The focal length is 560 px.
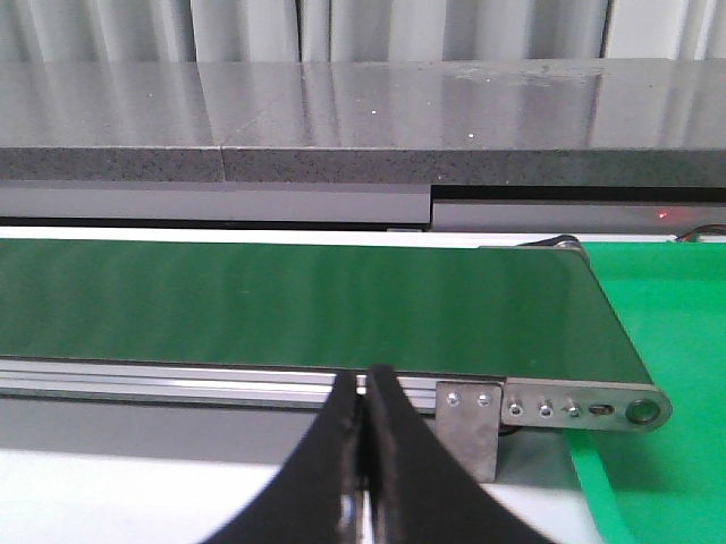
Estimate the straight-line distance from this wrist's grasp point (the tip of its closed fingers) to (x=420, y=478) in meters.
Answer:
0.043

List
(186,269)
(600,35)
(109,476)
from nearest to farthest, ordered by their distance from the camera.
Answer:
1. (109,476)
2. (186,269)
3. (600,35)

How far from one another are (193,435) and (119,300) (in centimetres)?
9.9

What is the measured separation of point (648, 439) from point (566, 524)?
85 millimetres

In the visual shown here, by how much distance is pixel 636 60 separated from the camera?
41.17 inches

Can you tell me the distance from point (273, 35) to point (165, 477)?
3.372 feet

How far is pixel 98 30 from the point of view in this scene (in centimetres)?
122.4

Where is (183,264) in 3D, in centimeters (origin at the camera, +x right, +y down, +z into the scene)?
(-12.8, 0.4, 40.7)

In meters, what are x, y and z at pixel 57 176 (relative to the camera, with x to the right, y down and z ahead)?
(-0.328, -0.090, 0.612)

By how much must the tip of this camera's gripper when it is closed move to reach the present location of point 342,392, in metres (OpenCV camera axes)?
(-0.006, -0.008, -0.017)

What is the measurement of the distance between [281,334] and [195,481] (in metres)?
0.096

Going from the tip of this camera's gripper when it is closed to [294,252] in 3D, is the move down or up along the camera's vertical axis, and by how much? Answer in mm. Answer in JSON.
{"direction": "up", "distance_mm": 37}

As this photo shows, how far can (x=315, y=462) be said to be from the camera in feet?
0.259

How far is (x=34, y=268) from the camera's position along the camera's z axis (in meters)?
0.407

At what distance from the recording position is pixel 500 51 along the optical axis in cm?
114.9

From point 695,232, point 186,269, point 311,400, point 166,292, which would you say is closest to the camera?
point 311,400

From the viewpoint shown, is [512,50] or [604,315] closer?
[604,315]

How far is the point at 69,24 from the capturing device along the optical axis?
47.90 inches

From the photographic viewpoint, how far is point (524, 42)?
1131 mm

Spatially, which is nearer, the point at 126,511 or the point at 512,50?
the point at 126,511

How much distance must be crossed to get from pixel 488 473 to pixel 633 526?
0.244 ft

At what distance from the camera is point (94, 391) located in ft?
1.038

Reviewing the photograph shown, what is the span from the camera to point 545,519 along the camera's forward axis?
296 millimetres

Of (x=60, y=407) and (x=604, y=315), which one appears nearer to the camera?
(x=604, y=315)

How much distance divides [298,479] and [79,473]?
31.3 centimetres

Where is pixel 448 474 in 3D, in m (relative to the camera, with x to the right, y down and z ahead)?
(0.012, 0.029, 0.075)

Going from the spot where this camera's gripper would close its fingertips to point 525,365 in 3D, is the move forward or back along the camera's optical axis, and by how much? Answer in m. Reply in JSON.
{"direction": "forward", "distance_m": 0.179}
